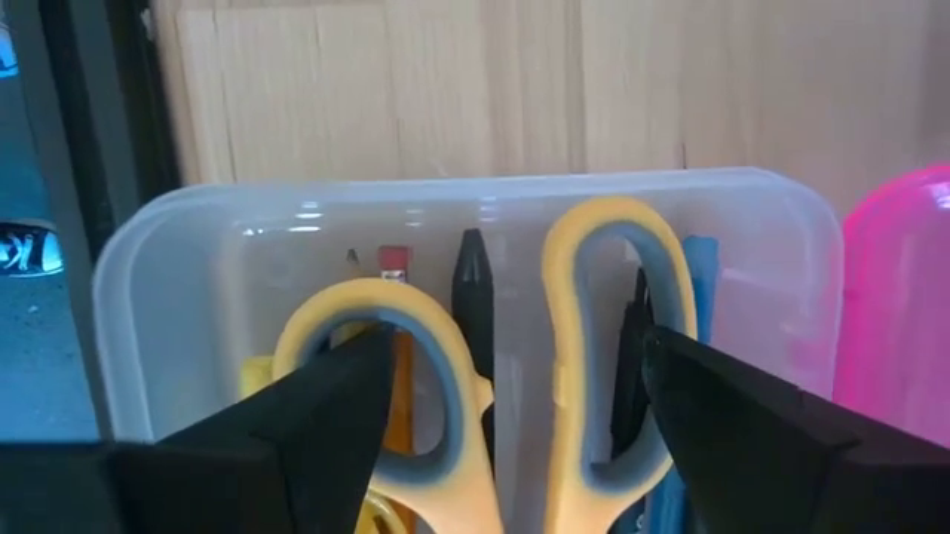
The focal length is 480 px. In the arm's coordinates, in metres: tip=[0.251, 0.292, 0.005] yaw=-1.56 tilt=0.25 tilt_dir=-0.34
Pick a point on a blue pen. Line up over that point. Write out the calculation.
Blue pen: at (699, 267)
Going straight down, the gripper lands at: (512, 338)
Error right in the image ≈ 0.044 m
Error up in the image ≈ 0.018 m
Image right, in the arm's axes = (cos(yaw), sin(yaw)) = (cos(-1.56), sin(-1.56)) = (0.011, -1.000)
Image up, in the arm's axes = (-sin(yaw), cos(yaw)) = (1.000, 0.011)
Move = error right × image right + error up × image up = 0.044 × (0.011, -1.000) + 0.018 × (1.000, 0.011) = (0.018, -0.044) m
New position = tip + move = (0.251, 0.292) + (0.018, -0.044) = (0.269, 0.248) m
Length of the move = √(0.018² + (-0.044)²) = 0.048 m
Lined up already (within 0.02 m)? 0.048 ≥ 0.02, so no
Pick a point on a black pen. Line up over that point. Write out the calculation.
Black pen: at (474, 297)
Going straight down, the gripper lands at: (512, 338)
Error right in the image ≈ -0.010 m
Error up in the image ≈ 0.012 m
Image right, in the arm's axes = (cos(yaw), sin(yaw)) = (cos(-1.56), sin(-1.56)) = (0.011, -1.000)
Image up, in the arm's axes = (-sin(yaw), cos(yaw)) = (1.000, 0.011)
Move = error right × image right + error up × image up = -0.010 × (0.011, -1.000) + 0.012 × (1.000, 0.011) = (0.012, 0.010) m
New position = tip + move = (0.251, 0.292) + (0.012, 0.010) = (0.263, 0.302) m
Length of the move = √(0.012² + 0.010²) = 0.016 m
Lined up already (within 0.02 m)? 0.016 < 0.02, so yes
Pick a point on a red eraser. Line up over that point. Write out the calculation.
Red eraser: at (392, 266)
Going straight down, the gripper lands at: (512, 338)
Error right in the image ≈ -0.029 m
Error up in the image ≈ 0.018 m
Image right, in the arm's axes = (cos(yaw), sin(yaw)) = (cos(-1.56), sin(-1.56)) = (0.011, -1.000)
Image up, in the arm's axes = (-sin(yaw), cos(yaw)) = (1.000, 0.011)
Move = error right × image right + error up × image up = -0.029 × (0.011, -1.000) + 0.018 × (1.000, 0.011) = (0.018, 0.029) m
New position = tip + move = (0.251, 0.292) + (0.018, 0.029) = (0.269, 0.321) m
Length of the move = √(0.018² + 0.029²) = 0.034 m
Lined up already (within 0.02 m)? 0.034 ≥ 0.02, so no
